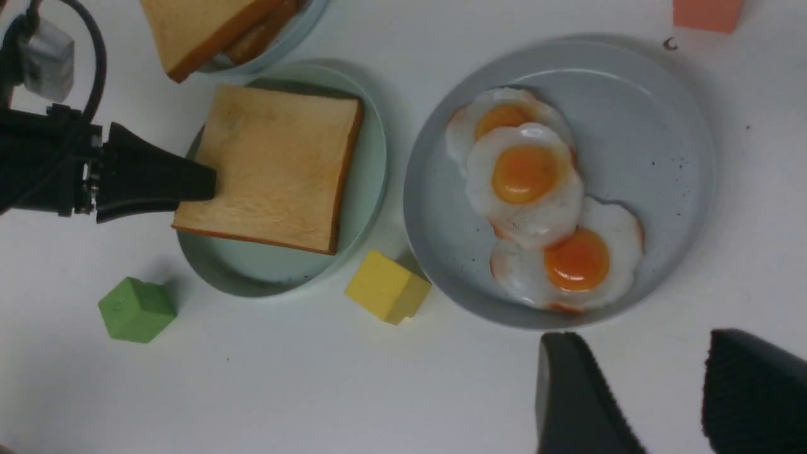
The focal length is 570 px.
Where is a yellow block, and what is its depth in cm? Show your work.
Location: (386, 287)
Edge pixels: (357, 272), (417, 308)
Apparent span = sqrt((417 - 357)^2 + (308 - 272)^2) = 70 px
Actual span: about 4.6 cm
Distance from the camera = focal length * actual span / apparent span = 570 * 4.6 / 70 = 37.5 cm
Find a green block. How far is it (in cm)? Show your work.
Location: (135, 309)
Edge pixels: (109, 335), (164, 285)
Apparent span = sqrt((164 - 109)^2 + (335 - 285)^2) = 74 px
Actual span: about 5.5 cm
Distance from the camera = focal length * actual span / apparent span = 570 * 5.5 / 74 = 42.4 cm
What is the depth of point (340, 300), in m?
0.400
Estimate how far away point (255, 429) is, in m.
0.399
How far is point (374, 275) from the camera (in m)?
0.355
